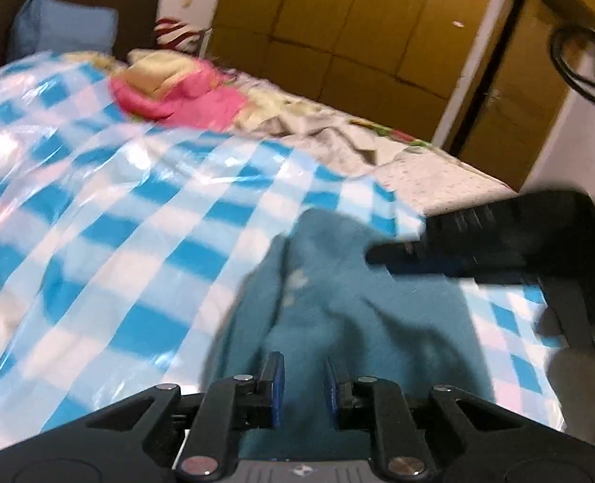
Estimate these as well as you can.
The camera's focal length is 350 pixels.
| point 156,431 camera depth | 7 centimeters |
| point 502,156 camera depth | 252 centimeters |
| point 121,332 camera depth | 24 centimeters |
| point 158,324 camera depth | 26 centimeters |
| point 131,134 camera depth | 50 centimeters |
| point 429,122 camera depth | 212 centimeters |
